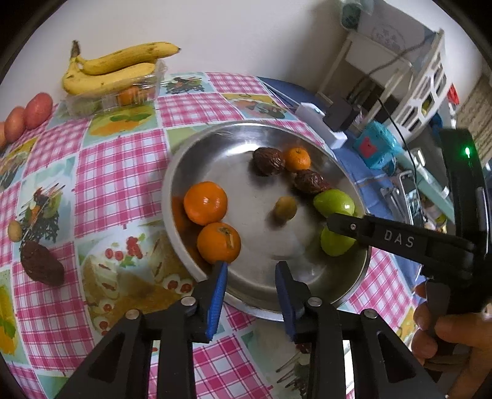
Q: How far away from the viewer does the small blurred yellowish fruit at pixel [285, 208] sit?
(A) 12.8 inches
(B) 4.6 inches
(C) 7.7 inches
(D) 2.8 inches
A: (C)
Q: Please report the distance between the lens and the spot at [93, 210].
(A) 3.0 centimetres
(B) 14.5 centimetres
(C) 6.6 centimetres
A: (B)
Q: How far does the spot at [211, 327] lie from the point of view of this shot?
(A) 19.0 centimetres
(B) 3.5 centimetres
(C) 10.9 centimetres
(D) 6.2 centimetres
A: (D)
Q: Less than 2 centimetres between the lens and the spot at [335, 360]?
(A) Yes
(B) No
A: (B)
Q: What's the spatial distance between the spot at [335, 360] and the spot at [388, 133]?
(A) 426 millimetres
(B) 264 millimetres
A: (A)
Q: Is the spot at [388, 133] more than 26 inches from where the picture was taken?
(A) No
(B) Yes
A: (A)
